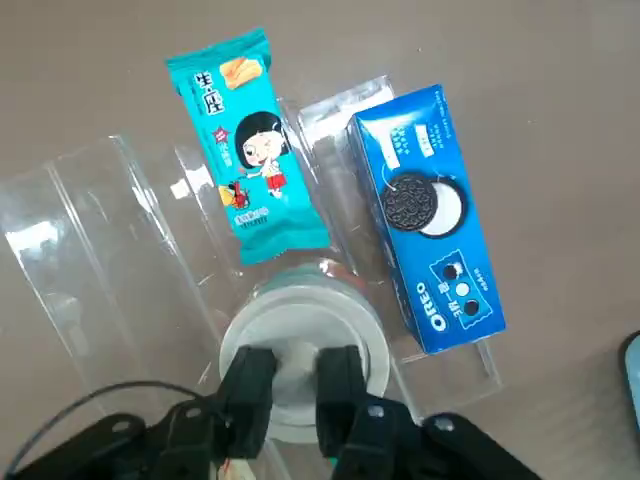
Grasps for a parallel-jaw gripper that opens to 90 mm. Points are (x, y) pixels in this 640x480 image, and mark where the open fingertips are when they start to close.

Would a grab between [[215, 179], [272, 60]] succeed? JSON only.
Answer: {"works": false, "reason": "finger_hits_object"}

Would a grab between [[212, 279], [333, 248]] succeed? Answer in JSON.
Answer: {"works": false, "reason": "off_balance"}

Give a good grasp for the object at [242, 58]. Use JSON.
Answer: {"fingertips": [[203, 176], [310, 142]]}

